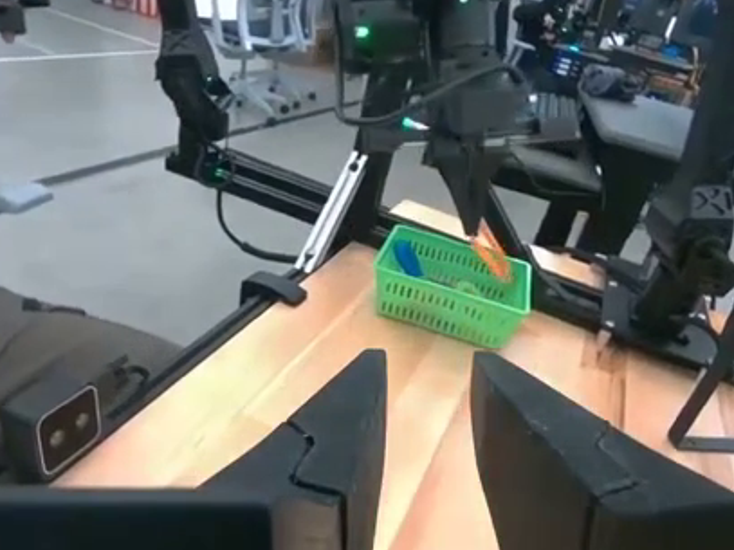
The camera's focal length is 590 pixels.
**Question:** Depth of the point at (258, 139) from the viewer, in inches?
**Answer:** 134.2 in

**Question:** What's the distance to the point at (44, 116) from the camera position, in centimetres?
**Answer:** 306.5 cm

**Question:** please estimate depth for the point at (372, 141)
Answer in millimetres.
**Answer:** 608 mm

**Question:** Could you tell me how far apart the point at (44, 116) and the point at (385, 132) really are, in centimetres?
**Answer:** 307.4 cm

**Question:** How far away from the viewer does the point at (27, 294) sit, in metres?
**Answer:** 1.804 m

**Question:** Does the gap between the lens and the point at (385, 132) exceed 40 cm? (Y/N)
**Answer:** Y

